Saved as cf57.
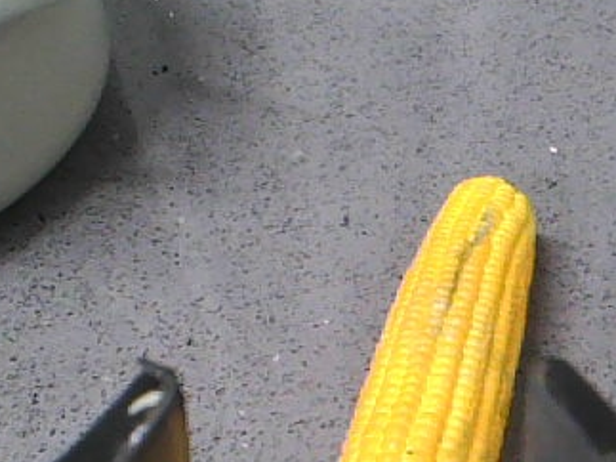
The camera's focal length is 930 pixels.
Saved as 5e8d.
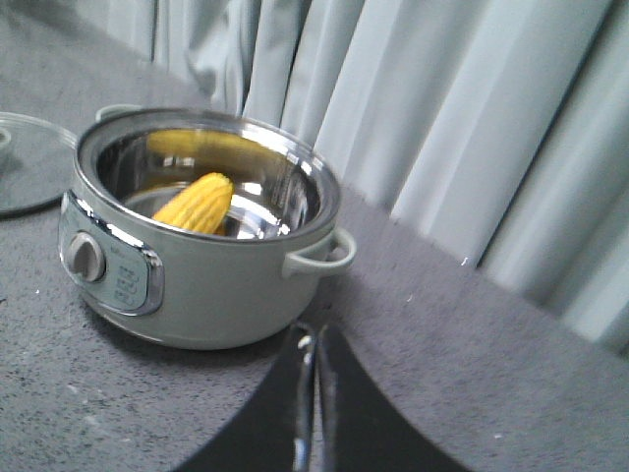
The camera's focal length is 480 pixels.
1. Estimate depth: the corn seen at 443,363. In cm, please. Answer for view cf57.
Around 29.9 centimeters.
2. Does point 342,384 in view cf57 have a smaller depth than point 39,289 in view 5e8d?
Yes.
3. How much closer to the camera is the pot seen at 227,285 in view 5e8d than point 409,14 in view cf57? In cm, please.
14.1 centimeters.
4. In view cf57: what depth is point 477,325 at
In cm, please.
Around 31.2 centimeters.
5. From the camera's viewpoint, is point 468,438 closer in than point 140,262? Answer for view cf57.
Yes.
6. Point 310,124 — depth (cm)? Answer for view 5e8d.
Around 82.3 centimeters.
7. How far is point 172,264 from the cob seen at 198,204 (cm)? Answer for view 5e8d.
Around 10.9 centimeters.
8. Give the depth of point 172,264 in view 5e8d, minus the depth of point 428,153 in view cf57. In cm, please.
-8.3 centimeters.
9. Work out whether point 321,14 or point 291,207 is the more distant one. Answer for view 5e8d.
Point 321,14.
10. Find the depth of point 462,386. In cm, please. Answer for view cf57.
Around 29.6 centimeters.
